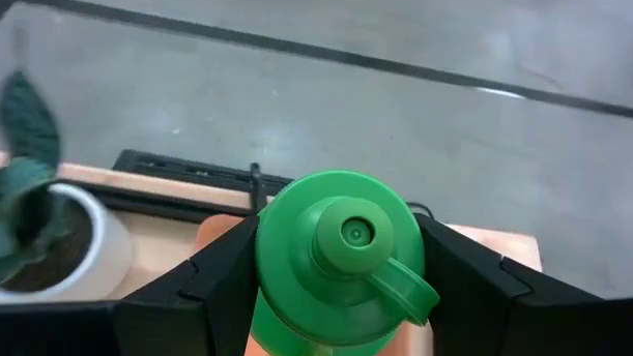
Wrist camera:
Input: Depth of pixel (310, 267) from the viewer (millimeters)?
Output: 82 millimeters
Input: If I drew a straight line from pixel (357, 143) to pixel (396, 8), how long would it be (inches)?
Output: 36.2 inches
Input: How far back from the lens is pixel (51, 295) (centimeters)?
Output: 24.1 centimeters
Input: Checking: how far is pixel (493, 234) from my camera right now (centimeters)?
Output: 39.5 centimeters
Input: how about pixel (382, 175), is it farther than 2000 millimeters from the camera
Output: no
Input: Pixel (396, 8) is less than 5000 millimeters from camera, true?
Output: yes
